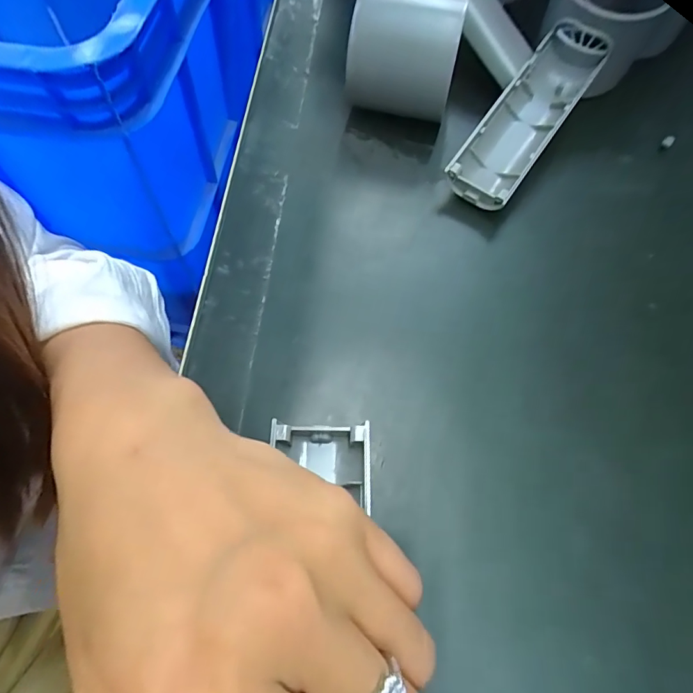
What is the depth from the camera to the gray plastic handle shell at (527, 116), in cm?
23.0
